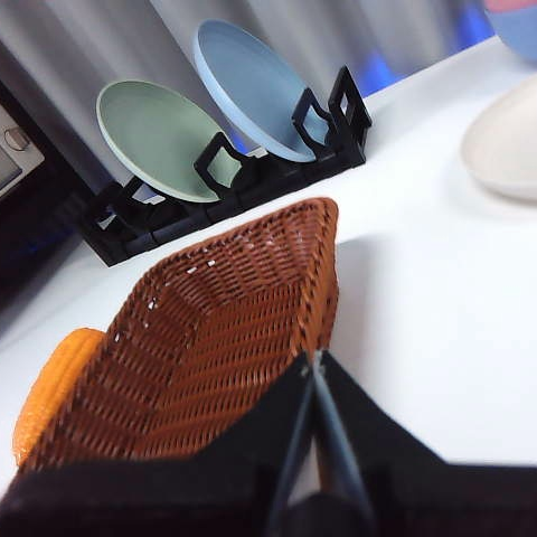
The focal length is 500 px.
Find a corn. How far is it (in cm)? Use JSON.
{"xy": [50, 386], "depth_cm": 41.2}
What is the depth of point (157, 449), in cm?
34.7
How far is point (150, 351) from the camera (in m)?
0.410
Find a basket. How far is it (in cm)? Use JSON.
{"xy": [226, 348], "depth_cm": 40.0}
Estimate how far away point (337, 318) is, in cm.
38.3
